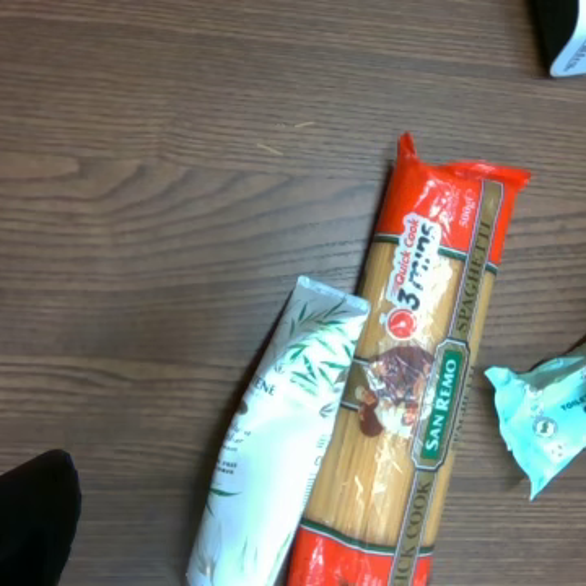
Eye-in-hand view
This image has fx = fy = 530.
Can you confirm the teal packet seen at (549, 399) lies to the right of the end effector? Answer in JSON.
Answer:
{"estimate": true}
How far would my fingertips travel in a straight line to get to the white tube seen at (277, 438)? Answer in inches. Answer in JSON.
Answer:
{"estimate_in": 8.2}
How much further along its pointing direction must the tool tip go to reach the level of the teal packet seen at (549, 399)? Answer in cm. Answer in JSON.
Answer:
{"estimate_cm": 19.0}
